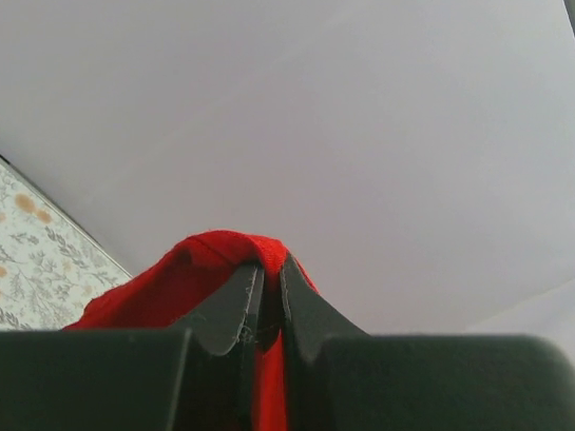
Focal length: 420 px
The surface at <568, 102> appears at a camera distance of 80.9 cm.
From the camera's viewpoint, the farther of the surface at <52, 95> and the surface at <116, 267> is the surface at <116, 267>.
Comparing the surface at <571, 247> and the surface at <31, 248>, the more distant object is the surface at <571, 247>.
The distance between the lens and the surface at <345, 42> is 71.6 cm.
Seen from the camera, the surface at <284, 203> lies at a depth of 86.3 cm.
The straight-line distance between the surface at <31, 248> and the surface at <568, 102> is 102.7 cm.
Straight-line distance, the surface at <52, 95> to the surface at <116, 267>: 36.1 cm.
